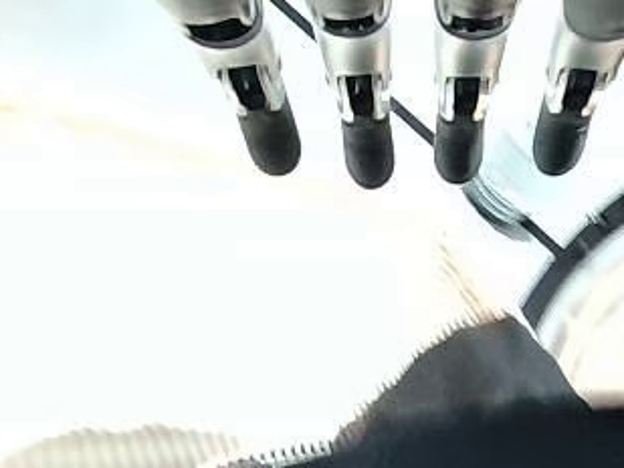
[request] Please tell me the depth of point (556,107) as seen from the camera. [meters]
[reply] Depth: 0.122 m.
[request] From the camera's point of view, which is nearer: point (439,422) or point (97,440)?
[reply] point (439,422)
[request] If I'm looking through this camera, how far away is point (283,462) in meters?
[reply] Its depth is about 0.136 m.
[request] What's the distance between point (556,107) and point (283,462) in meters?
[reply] approx 0.093 m
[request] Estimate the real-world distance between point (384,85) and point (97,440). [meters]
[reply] Roughly 0.116 m.
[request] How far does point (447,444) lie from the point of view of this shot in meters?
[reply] The camera is 0.123 m from point (447,444).
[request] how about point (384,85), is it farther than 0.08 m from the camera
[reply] yes
